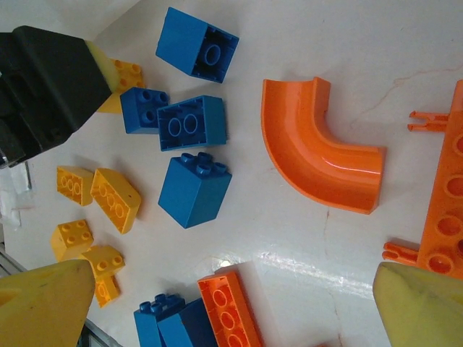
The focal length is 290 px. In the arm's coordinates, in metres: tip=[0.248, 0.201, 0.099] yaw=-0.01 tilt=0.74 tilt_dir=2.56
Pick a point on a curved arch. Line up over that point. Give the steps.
Curved arch: at (318, 148)
Going straight down, the gripper lands at: (325, 221)
Gap right in the picture ≈ 0.000 m
Gap up in the picture ≈ 0.042 m
Picture right, in the arm's axes = (cos(yaw), sin(yaw)) = (cos(-0.01), sin(-0.01)) = (1.000, -0.010)
Picture up, in the arm's axes = (-sin(yaw), cos(yaw)) = (0.010, 1.000)
Move = gap right × picture right + gap up × picture up = 0.000 × (1.000, -0.010) + 0.042 × (0.010, 1.000) = (0.000, 0.042) m
Target = tip + move = (0.248, 0.201) + (0.000, 0.042) = (0.248, 0.243) m
Distance to move = √(0.000² + 0.042²) = 0.042 m
Already lined up (within 0.02 m)? 0.042 ≥ 0.02, so no
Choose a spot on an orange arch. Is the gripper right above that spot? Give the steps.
Orange arch: at (318, 162)
Going straight down, the gripper lands at: (325, 221)
Gap right in the picture ≈ 0.000 m
Gap up in the picture ≈ 0.034 m
Picture right, in the arm's axes = (cos(yaw), sin(yaw)) = (cos(-0.01), sin(-0.01)) = (1.000, -0.010)
Picture up, in the arm's axes = (-sin(yaw), cos(yaw)) = (0.010, 1.000)
Move = gap right × picture right + gap up × picture up = 0.000 × (1.000, -0.010) + 0.034 × (0.010, 1.000) = (0.000, 0.034) m
Target = tip + move = (0.248, 0.201) + (0.000, 0.034) = (0.248, 0.235) m
Distance to move = √(0.000² + 0.034²) = 0.034 m
Lined up (within 0.02 m)? 0.034 ≥ 0.02, so no
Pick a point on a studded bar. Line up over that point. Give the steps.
Studded bar: at (445, 217)
Going straight down, the gripper lands at: (325, 221)
Gap right in the picture ≈ 0.055 m
Gap up in the picture ≈ 0.016 m
Picture right, in the arm's axes = (cos(yaw), sin(yaw)) = (cos(-0.01), sin(-0.01)) = (1.000, -0.010)
Picture up, in the arm's axes = (-sin(yaw), cos(yaw)) = (0.010, 1.000)
Move = gap right × picture right + gap up × picture up = 0.055 × (1.000, -0.010) + 0.016 × (0.010, 1.000) = (0.055, 0.015) m
Target = tip + move = (0.248, 0.201) + (0.055, 0.015) = (0.303, 0.216) m
Distance to move = √(0.055² + 0.015²) = 0.057 m
Already lined up (within 0.02 m)? 0.057 ≥ 0.02, so no
